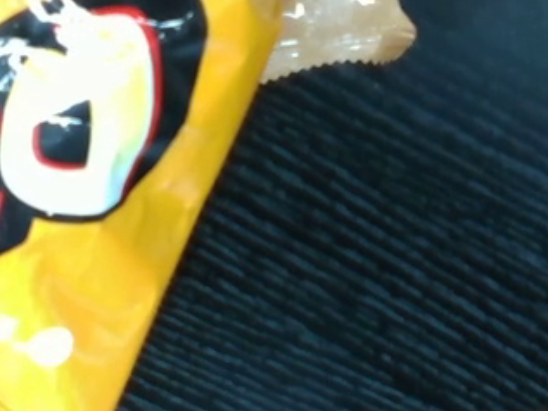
(1) So how far away from us is the point at x=92, y=102 in this picture?
[A] 28.7 cm [B] 12.7 cm [C] 19.1 cm
Solution: [C] 19.1 cm
(2) Compare the point at x=415, y=392 with the point at x=222, y=23: which one is closer to the camera?
[A] the point at x=222, y=23 [B] the point at x=415, y=392
Solution: [A] the point at x=222, y=23
(3) What's the range from the camera to the point at x=424, y=104?
[A] 27.6 cm [B] 54.0 cm
Solution: [A] 27.6 cm
